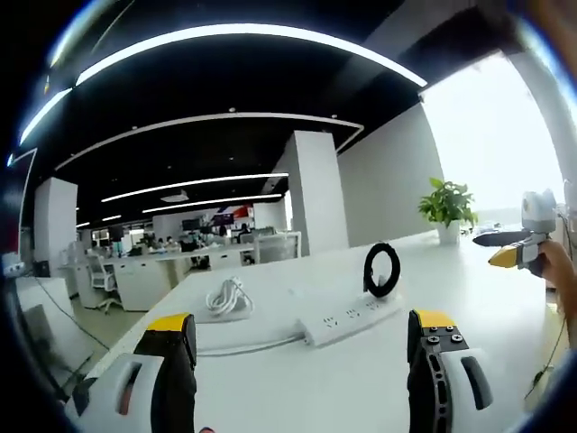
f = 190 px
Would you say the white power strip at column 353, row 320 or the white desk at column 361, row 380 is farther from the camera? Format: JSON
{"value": "white power strip"}
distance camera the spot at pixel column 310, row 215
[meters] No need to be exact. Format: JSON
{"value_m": 2.96}
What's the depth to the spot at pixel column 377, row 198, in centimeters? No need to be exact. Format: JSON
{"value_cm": 294}
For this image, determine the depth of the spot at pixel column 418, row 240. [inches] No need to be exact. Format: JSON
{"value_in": 42}
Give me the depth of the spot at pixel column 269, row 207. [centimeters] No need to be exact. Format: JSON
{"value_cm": 535}
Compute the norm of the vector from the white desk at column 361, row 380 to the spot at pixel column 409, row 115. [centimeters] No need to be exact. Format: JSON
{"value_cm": 297}
